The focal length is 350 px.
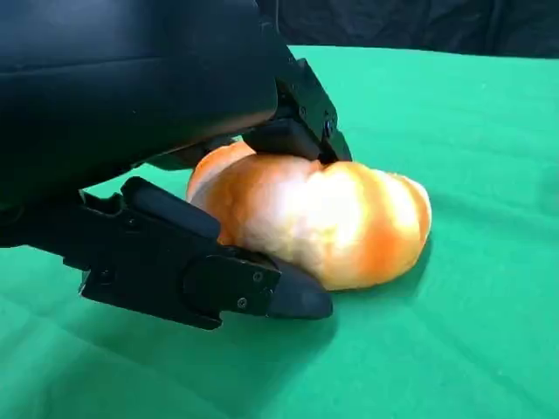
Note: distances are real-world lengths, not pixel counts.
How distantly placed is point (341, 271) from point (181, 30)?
0.088m

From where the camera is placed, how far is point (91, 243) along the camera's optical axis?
74 mm

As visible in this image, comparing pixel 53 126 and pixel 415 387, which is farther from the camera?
pixel 415 387

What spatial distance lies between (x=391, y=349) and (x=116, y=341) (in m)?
0.099

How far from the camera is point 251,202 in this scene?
0.382 feet

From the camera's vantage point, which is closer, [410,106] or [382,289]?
[382,289]

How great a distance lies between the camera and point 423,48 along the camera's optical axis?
790 mm

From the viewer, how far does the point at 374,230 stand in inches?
4.73

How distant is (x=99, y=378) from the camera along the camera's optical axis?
0.380 feet

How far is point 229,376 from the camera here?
11.2cm

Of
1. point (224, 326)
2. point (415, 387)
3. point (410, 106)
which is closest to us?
point (415, 387)

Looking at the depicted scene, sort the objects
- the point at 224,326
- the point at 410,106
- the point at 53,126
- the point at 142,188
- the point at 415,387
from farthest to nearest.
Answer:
the point at 410,106 → the point at 224,326 → the point at 415,387 → the point at 142,188 → the point at 53,126

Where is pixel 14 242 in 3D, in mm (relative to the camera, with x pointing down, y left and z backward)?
(6, 53, -67)

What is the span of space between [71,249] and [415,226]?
10.9 cm

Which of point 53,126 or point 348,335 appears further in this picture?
point 348,335

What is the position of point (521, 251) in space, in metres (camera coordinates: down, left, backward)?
(0.017, -0.101, -0.145)

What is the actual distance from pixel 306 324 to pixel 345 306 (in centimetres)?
1.7

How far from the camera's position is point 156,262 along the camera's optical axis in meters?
0.082

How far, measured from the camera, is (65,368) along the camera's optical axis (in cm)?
12.0

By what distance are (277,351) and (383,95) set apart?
273 mm

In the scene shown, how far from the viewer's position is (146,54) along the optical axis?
64 millimetres

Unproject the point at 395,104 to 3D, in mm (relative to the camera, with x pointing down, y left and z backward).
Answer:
(-93, -97, -299)

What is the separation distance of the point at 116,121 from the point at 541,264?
15.9 cm
